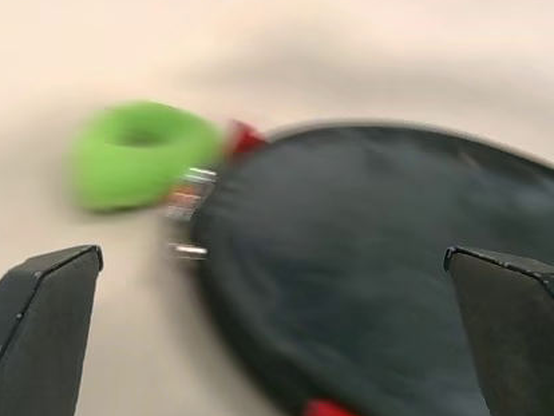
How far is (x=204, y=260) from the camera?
184 millimetres

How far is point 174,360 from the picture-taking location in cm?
16.6

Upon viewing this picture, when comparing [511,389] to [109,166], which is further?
[109,166]

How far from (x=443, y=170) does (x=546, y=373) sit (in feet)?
0.613

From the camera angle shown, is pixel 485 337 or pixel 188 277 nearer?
pixel 485 337

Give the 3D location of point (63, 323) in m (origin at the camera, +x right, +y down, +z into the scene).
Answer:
(-0.034, 0.018, 0.080)

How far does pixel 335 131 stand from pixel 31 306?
20.7 cm

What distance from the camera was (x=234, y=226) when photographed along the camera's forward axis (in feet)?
0.646

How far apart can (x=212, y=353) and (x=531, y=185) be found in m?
0.172

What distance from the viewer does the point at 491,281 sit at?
0.092 metres

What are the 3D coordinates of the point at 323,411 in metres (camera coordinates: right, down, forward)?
(0.012, 0.053, 0.137)

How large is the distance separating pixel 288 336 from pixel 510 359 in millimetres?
82

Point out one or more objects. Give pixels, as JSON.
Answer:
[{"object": "small green ring", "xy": [143, 154]}]

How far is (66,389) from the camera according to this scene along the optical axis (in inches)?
3.12

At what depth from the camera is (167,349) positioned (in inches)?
6.64

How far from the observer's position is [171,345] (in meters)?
0.170

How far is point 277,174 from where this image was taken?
226 mm

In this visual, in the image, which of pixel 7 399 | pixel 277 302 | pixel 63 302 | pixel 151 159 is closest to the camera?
pixel 7 399
